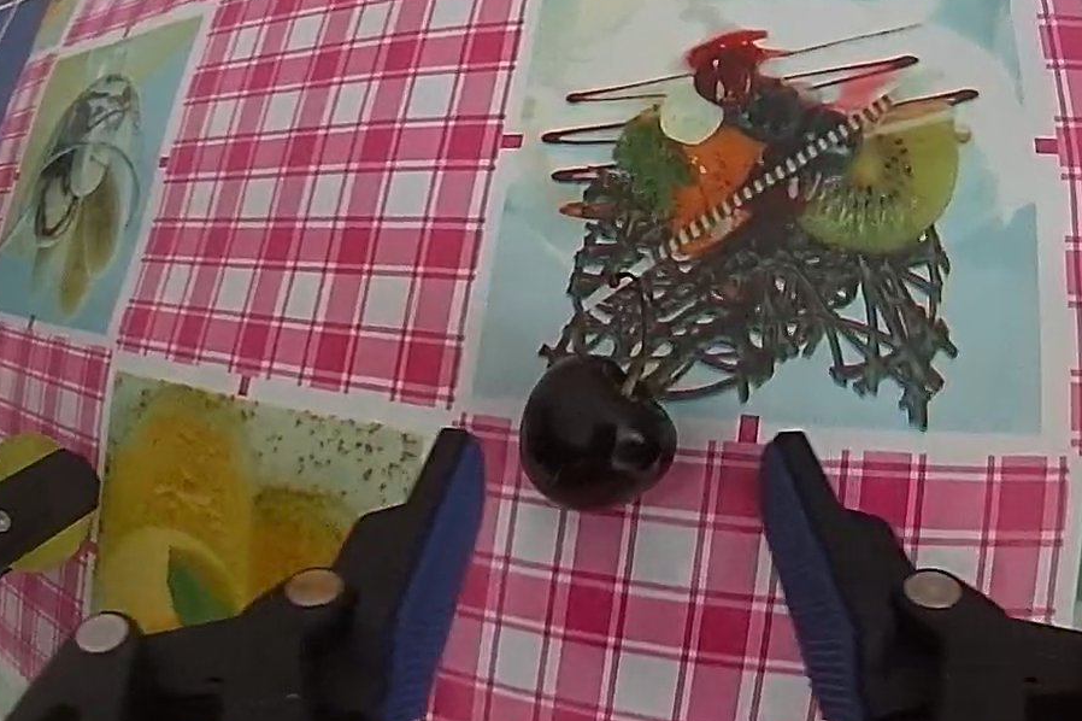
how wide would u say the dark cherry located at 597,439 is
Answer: It measures about 1.0 in.
